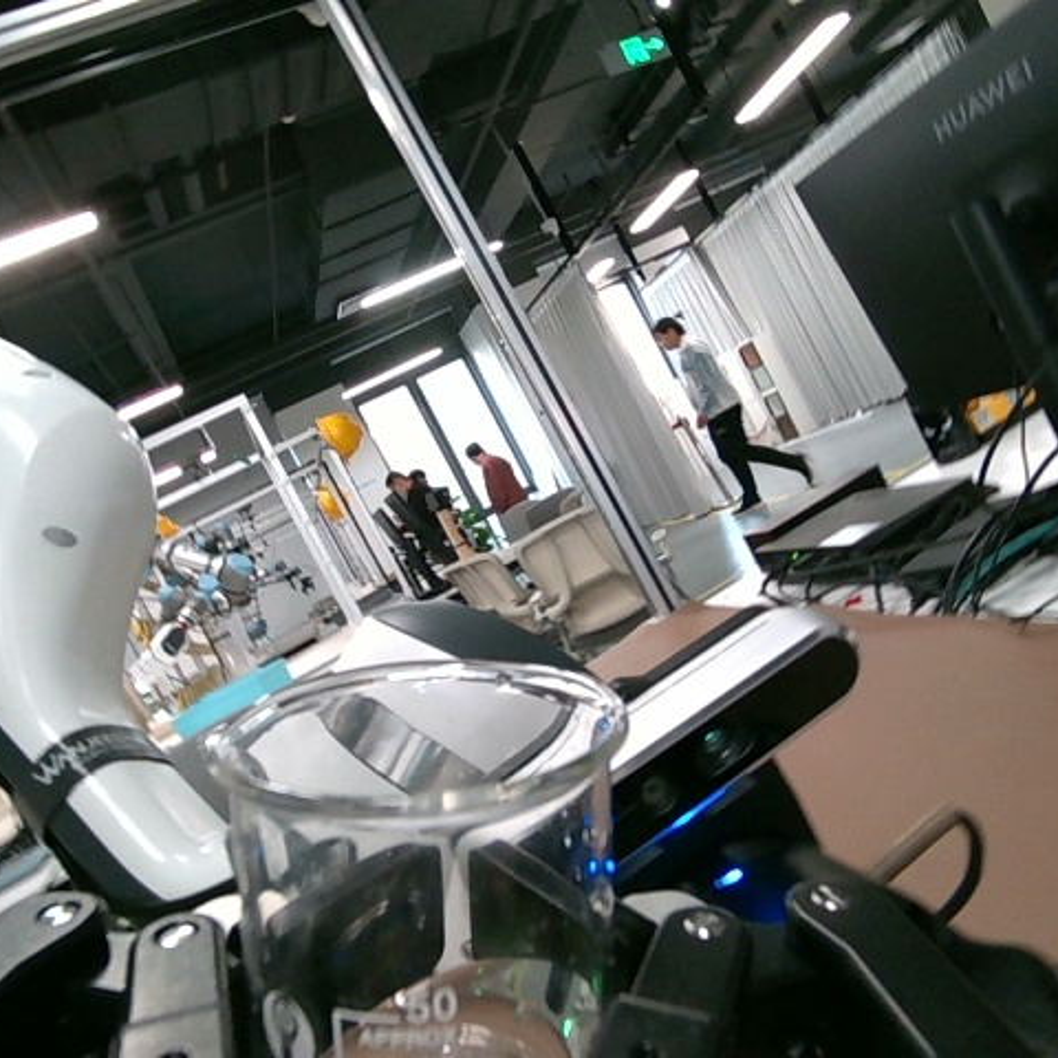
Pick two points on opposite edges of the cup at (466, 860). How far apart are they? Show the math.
Physical span ≈ 4.5 cm
Edge pixels: (234, 860), (611, 860)
Apparent span = 611 − 234 = 377 px
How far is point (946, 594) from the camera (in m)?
0.807
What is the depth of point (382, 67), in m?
1.248
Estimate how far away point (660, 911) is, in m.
0.118
